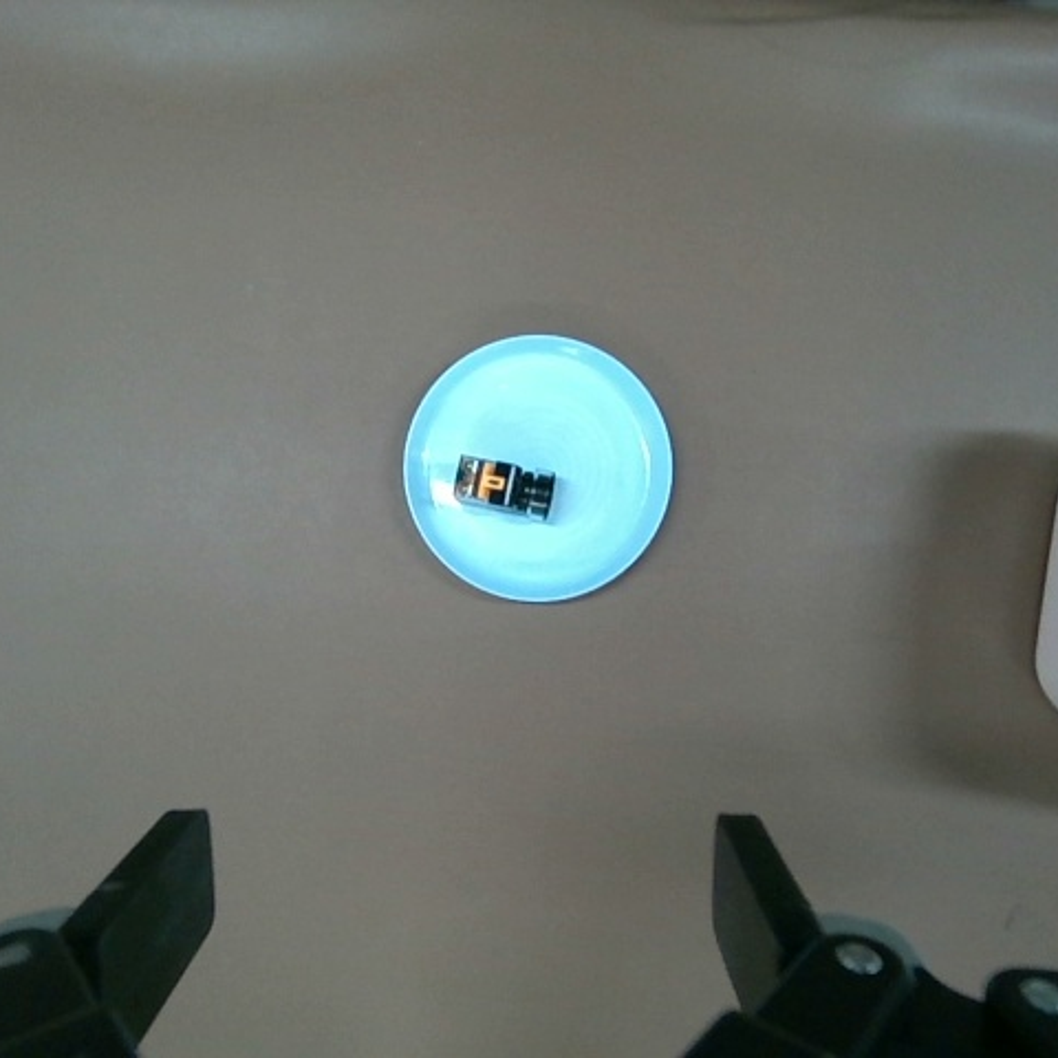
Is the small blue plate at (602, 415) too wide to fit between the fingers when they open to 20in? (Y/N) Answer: N.
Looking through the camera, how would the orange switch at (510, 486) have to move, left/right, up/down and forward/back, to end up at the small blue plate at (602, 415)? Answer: Right 2.6in, up 2.0in and forward 1.4in.
